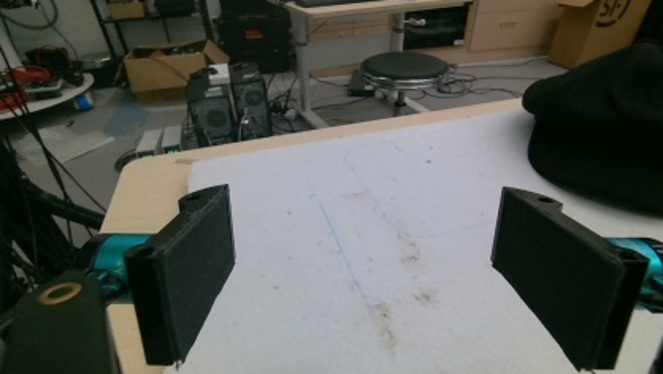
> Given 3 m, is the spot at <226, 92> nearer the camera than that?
yes
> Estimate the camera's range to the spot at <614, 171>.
Estimated at 33.8 cm.
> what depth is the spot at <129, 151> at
It's 179.7 cm away.
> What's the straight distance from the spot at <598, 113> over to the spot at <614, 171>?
The distance is about 6.1 cm.
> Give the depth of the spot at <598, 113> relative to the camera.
34.6 cm or so.
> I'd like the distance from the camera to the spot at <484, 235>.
It's 30.7 cm away.
